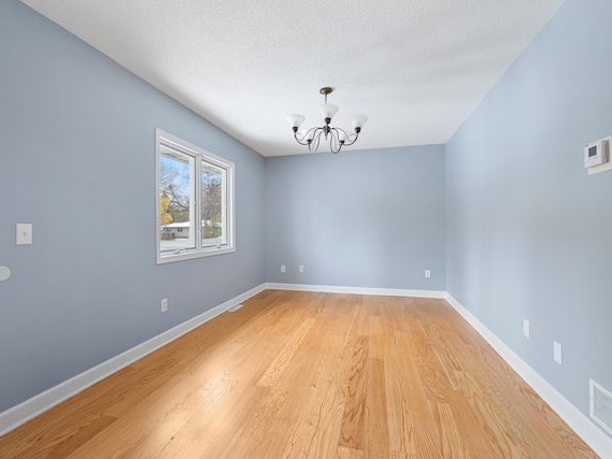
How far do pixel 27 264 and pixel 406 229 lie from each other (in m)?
4.48

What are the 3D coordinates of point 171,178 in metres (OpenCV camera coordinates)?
(-1.45, -0.54, 2.89)

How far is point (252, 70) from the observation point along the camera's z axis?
2281 mm

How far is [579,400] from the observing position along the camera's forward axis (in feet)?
5.01

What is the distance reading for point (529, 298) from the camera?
203cm

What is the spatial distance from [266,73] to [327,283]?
3530 millimetres

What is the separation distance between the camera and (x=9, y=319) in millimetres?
1493

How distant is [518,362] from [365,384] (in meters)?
1.24

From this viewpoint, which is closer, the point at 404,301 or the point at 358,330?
the point at 358,330

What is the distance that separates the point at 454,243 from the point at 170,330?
383 cm

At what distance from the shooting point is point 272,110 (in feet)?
10.1

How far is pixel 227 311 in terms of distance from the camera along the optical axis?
3.68 metres

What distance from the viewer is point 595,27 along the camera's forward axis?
1413 mm

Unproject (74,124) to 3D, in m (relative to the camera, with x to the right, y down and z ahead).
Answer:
(-1.61, -0.73, 1.85)

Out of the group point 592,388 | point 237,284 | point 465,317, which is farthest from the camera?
point 237,284

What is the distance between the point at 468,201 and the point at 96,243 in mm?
3839

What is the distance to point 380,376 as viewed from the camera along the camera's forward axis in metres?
2.09

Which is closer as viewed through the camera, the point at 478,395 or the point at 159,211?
the point at 478,395

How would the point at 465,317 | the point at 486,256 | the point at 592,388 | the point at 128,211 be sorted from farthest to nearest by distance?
the point at 465,317
the point at 486,256
the point at 128,211
the point at 592,388

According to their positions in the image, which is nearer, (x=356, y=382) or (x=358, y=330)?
(x=356, y=382)

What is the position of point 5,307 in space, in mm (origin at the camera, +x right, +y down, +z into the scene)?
(-1684, 440, 1481)

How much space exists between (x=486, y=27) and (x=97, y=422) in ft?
11.4

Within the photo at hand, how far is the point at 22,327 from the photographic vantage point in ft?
5.08
